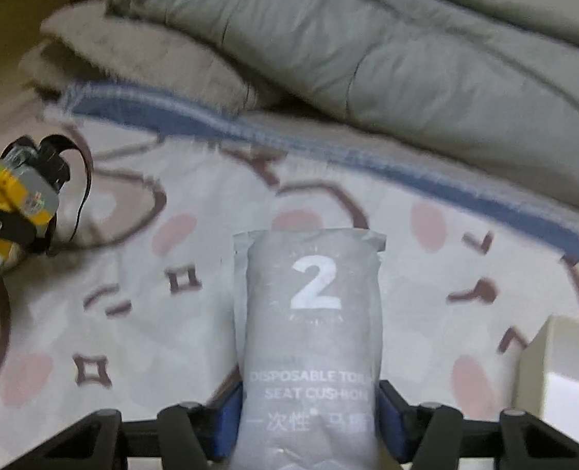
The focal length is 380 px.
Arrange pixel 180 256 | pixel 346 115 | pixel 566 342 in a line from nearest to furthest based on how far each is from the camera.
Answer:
pixel 566 342 < pixel 180 256 < pixel 346 115

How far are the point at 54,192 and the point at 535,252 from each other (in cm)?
36.3

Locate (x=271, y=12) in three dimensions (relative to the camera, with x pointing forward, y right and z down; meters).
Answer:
(0.456, -0.029, -0.304)

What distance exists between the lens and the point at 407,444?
85mm

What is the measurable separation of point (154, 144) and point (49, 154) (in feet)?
0.670

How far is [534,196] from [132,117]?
51.0cm

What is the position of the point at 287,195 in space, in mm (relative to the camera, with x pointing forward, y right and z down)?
(324, -2, -34)

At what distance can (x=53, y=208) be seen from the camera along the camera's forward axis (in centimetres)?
23.0

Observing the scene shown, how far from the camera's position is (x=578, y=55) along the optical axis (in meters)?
0.429

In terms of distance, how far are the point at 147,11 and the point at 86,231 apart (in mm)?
352

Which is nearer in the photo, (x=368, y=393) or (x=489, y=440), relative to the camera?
(x=489, y=440)

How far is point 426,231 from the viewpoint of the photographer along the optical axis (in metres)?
0.282

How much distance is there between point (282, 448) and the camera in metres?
0.102

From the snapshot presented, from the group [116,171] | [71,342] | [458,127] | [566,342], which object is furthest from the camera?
[458,127]

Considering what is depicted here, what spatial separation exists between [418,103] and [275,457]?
0.440 meters

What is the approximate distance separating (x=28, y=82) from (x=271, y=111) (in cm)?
58.9

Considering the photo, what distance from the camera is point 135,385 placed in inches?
8.31

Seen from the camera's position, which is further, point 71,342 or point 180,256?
point 180,256

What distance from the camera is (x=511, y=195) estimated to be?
377 millimetres

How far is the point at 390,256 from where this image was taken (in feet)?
0.895

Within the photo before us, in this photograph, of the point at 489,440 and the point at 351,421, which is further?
the point at 351,421

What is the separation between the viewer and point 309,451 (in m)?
0.102

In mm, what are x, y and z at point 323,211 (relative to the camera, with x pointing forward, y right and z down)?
(304, 27, -19)
